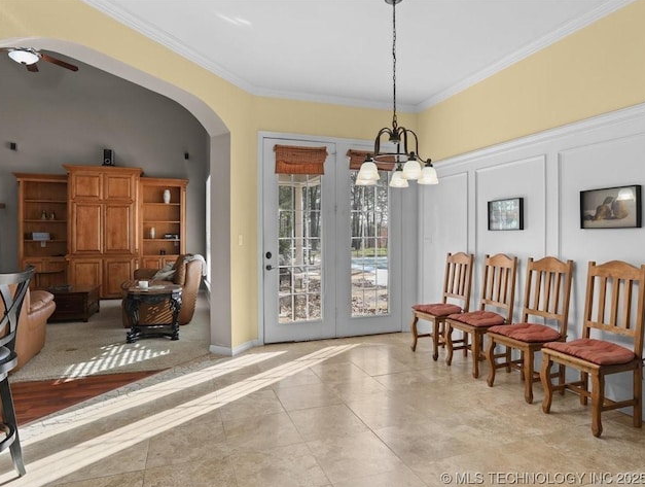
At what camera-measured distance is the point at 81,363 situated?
4.24 m

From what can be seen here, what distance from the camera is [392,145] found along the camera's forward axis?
5658mm

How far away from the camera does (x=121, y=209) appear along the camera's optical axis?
26.1ft

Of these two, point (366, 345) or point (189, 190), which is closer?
point (366, 345)

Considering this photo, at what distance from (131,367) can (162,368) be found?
0.33m

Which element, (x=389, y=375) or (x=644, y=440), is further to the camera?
(x=389, y=375)

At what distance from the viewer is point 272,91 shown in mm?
4887

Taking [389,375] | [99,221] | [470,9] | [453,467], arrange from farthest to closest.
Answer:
[99,221]
[389,375]
[470,9]
[453,467]

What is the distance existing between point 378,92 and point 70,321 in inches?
218

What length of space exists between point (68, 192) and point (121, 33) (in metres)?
5.50

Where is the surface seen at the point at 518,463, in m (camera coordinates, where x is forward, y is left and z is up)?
(2.38, -1.13, -1.27)

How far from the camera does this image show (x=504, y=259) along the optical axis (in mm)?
4104

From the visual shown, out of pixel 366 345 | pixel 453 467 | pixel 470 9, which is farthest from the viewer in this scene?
pixel 366 345

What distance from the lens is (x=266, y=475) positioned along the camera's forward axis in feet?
7.48

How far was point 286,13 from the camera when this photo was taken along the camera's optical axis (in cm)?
325

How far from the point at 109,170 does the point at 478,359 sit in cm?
721

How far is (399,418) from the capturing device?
2.98 meters

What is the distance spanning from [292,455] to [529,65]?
387cm

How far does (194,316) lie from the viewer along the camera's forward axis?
664cm

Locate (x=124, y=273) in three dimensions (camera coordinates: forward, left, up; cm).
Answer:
(798, 383, -58)

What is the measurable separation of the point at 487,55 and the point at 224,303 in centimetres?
370

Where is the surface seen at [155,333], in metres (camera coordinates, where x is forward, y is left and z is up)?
(5.30, 2.14, -1.15)
